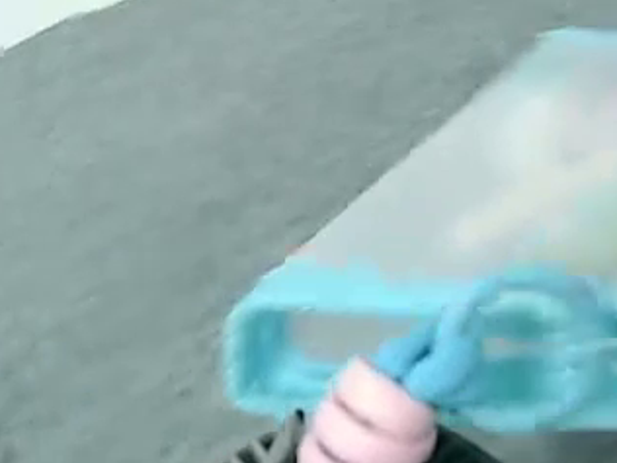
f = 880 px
**Question:** How far is the surface at 370,436 from where the picture was taken?
**Answer:** ~107mm.

**Question:** At what distance from the camera does the surface at 237,422 appear?
**Answer:** ~271mm.

**Question:** Quick check: how far is the surface at 237,422 from the surface at 262,223?
**Answer:** ~76mm.

**Question:** What is the distance between the camera and the surface at 436,61?
**Answer:** ~334mm.

**Question:** What's the z-distance of the surface at 61,88 from the camera?
**Answer:** ~407mm.

